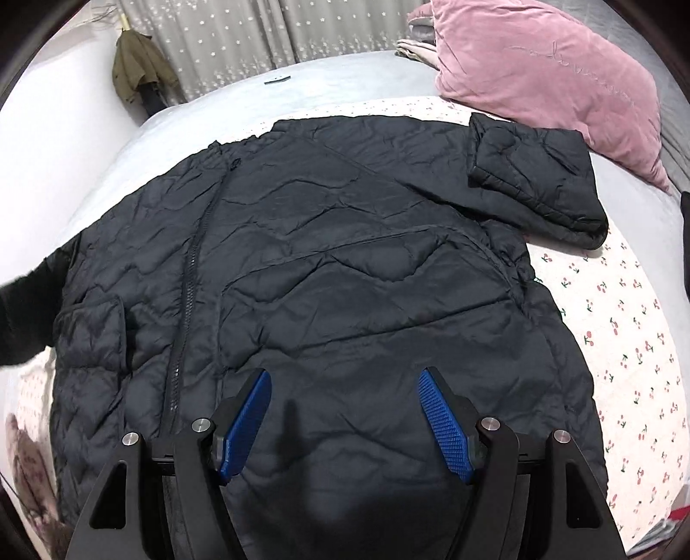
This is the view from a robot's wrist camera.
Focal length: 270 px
- Do you have the bed in sight?
- yes
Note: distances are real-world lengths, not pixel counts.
- how far between the point at (355, 91) and the point at (152, 191)
No need to be exact. Tell me briefly.
- I'd say 18 inches.
- Where in the image do you see a black quilted jacket, and how far from the camera (in inches)?
- (327, 258), 8 inches
